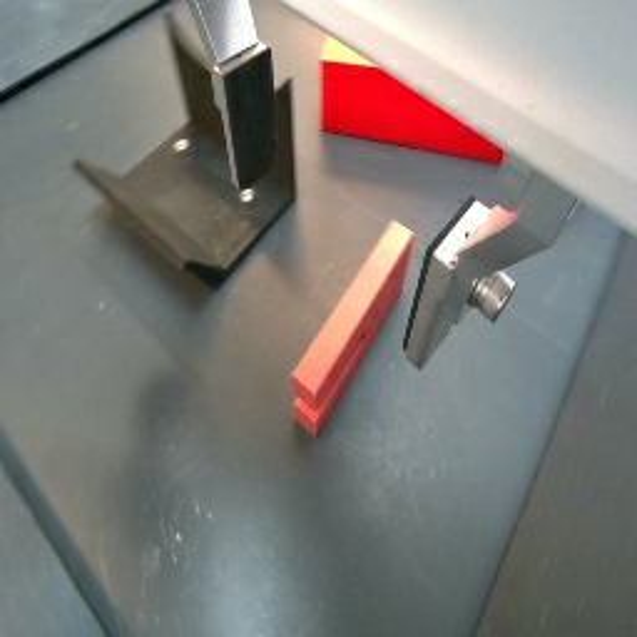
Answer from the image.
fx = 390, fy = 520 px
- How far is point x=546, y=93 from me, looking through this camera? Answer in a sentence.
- The camera sees point x=546, y=93 at a depth of 0.059 m.
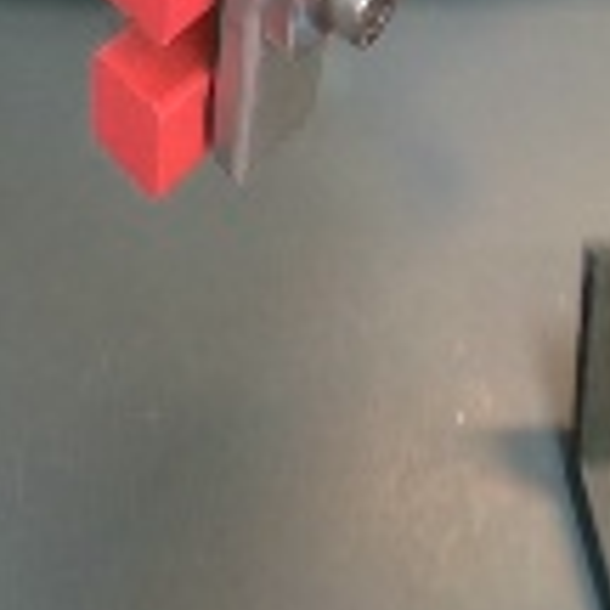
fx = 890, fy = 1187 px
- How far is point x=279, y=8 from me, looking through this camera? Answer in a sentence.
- The camera sees point x=279, y=8 at a depth of 0.122 m.
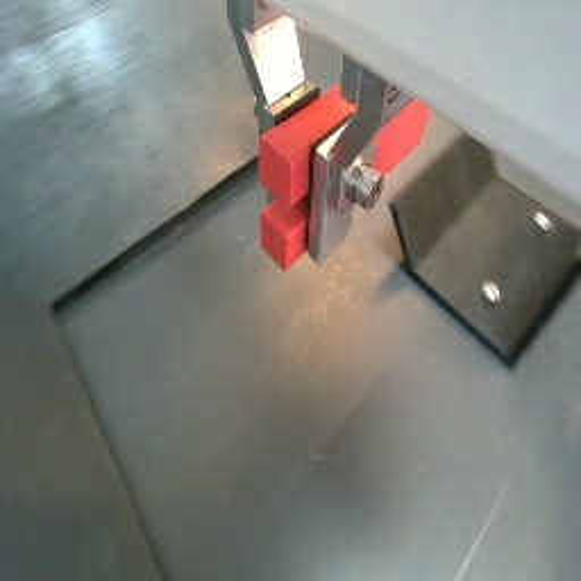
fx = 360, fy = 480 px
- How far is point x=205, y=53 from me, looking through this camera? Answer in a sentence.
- The camera sees point x=205, y=53 at a depth of 0.288 m.
